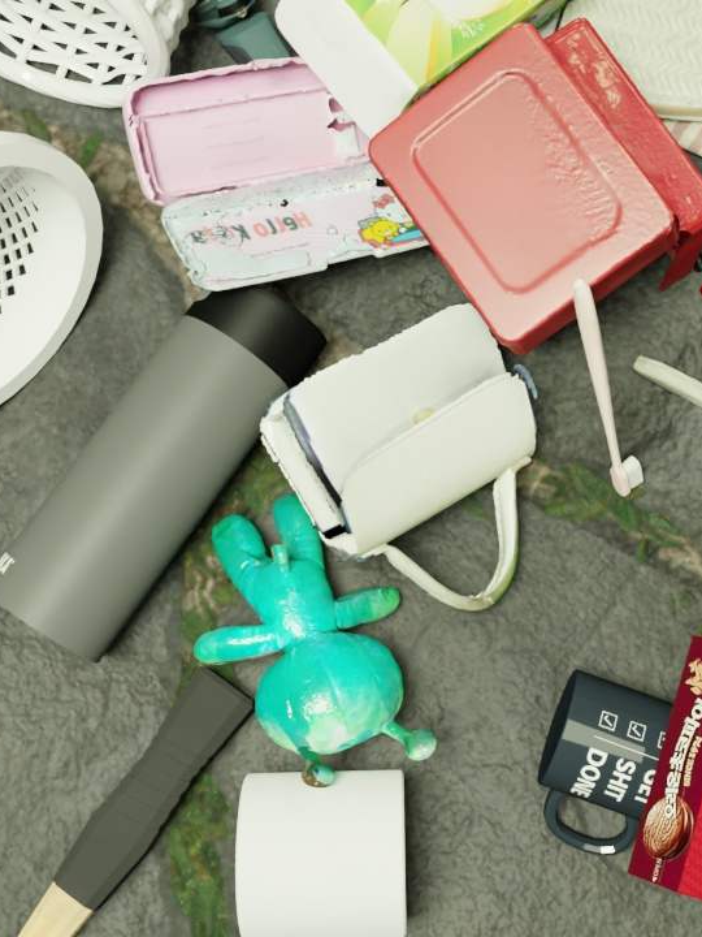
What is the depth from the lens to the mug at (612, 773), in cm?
70.9
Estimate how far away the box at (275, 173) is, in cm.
75.7
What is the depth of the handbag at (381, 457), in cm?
72.2
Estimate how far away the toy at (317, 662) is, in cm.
70.8
